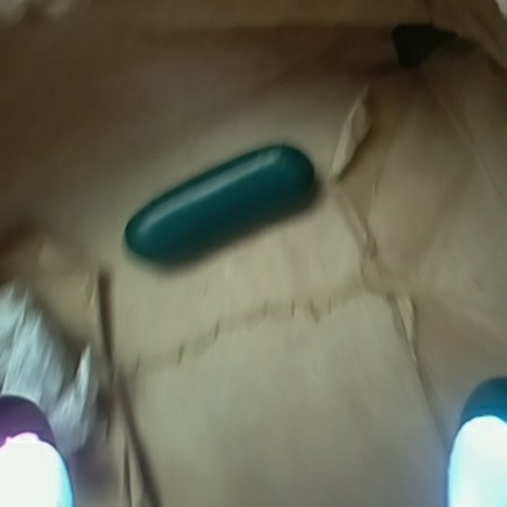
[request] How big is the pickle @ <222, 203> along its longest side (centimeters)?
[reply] 7.4 cm.
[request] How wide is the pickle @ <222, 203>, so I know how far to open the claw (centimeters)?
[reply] 2.6 cm.
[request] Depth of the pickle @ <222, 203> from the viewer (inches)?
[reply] 7.2 in.
